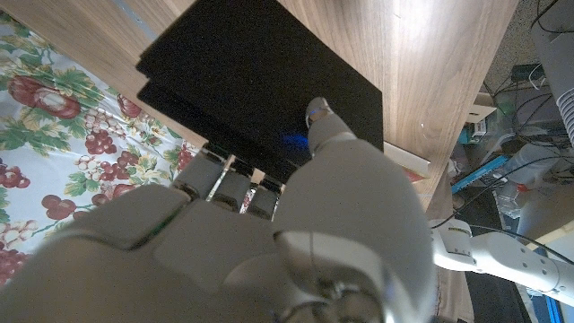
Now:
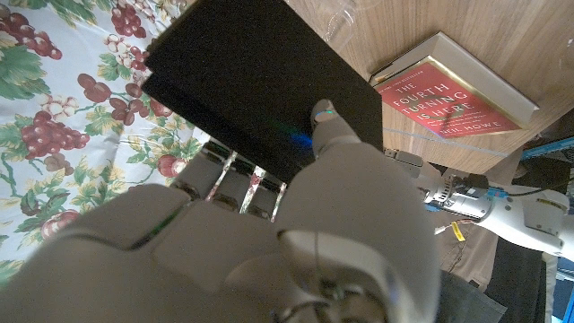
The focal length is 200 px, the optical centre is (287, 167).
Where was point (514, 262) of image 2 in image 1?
[490, 292]
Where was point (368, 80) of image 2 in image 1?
hidden
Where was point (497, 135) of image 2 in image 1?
[417, 183]
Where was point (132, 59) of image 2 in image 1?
[100, 172]
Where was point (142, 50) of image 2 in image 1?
[110, 162]
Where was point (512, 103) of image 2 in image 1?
[411, 162]
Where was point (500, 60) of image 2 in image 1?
[391, 137]
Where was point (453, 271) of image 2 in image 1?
[439, 313]
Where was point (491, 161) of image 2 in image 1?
[424, 202]
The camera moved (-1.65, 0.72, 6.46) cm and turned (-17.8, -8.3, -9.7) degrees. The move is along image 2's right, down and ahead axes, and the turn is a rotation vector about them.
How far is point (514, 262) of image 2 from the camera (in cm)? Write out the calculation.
Match in image 1: (490, 292)
Lens distortion: small, but non-square pixels can throw off triangulation
Estimated depth ~ 137.3 cm
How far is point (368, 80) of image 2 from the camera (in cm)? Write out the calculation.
Match in image 1: hidden, so can't triangulate
Estimated depth ~ 46.9 cm
